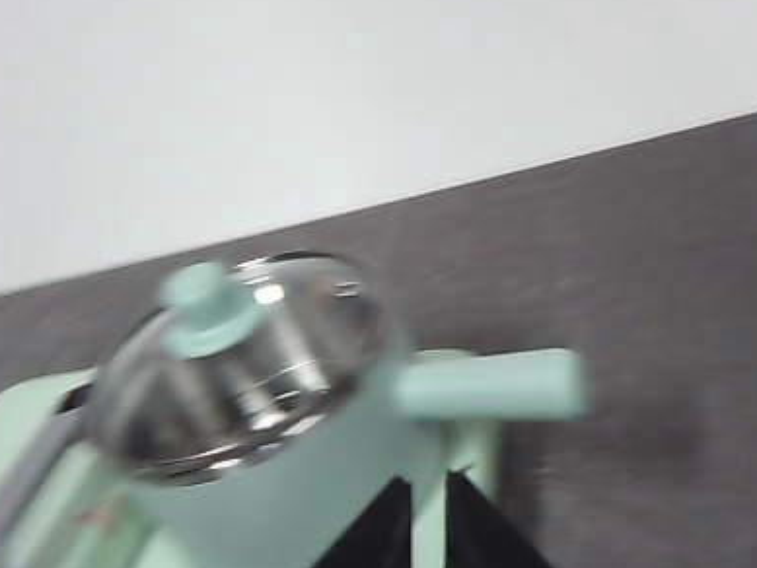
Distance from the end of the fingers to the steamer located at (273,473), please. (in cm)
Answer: 25.6 cm
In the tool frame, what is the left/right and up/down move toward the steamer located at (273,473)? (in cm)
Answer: 6.4 cm to the left, 13.1 cm down
